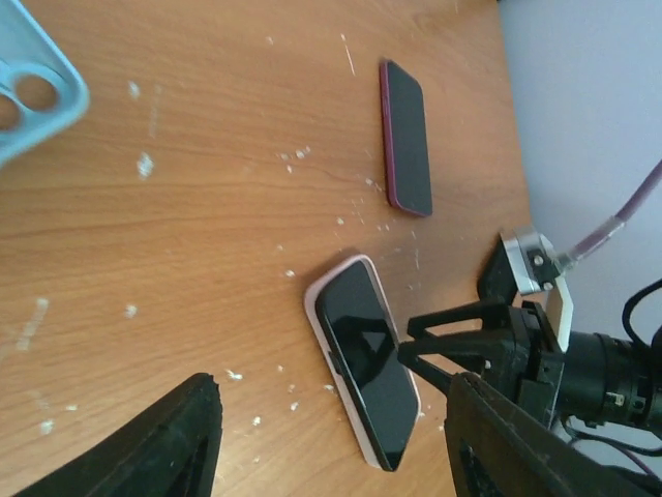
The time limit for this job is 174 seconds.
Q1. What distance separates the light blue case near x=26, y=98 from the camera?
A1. 16.3 centimeters.

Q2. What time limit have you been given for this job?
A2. My time limit is 174 seconds.

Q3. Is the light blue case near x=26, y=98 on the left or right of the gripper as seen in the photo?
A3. Left.

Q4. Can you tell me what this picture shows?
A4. It shows a wooden surface with two phone-like devices, part of a light blue case and scattered white specks, with my dark gripper fingers at the bottom and another black gripper reaching in from the right.

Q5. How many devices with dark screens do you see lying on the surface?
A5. There are two.

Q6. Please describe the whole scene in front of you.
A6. I'm looking down at a wood-grain surface dotted with small white bits. A dark-screened device in a pale pink case lies near the middle, another with a purplish edge lies farther up, and a light blue case with round holes is partly visible at the upper left. A black mechanical gripper comes in from the right, close to the pink-cased device, and a plain light grey area lies beyond the edge of the surface.

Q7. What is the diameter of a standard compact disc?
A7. A standard compact disc is 12 centimetres across.

